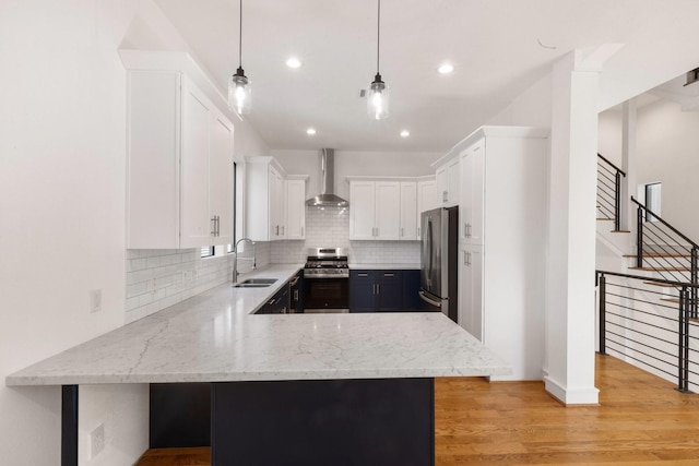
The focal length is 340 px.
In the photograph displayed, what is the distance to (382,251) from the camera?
19.5 ft

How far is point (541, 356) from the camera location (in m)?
3.24

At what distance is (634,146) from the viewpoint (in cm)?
516

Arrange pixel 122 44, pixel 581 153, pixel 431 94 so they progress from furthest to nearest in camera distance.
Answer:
pixel 431 94
pixel 581 153
pixel 122 44

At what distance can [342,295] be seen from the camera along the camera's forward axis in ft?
17.2

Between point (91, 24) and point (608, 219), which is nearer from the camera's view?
point (91, 24)

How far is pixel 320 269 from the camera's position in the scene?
17.5 feet

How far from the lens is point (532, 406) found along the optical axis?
278 centimetres

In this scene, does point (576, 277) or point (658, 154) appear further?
point (658, 154)

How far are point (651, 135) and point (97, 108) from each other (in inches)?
322

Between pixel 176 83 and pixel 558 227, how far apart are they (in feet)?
10.1

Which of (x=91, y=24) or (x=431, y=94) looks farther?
(x=431, y=94)

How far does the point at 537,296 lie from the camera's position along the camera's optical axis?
3.24 meters

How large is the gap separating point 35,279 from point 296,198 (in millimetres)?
4311

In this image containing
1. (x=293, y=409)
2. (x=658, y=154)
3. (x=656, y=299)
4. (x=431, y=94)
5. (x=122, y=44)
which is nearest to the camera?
(x=293, y=409)

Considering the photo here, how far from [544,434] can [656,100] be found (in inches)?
261

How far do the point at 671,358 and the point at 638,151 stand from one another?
3748 millimetres

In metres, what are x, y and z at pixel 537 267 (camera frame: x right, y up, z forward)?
(1.80, -0.33, 3.23)

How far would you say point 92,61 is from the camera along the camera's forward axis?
166 cm

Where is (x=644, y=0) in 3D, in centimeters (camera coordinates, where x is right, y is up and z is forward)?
(185, 145, 212)

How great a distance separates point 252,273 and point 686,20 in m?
4.58

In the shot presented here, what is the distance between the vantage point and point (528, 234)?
128 inches

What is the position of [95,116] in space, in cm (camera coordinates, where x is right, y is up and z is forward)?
(-126, 58, 168)
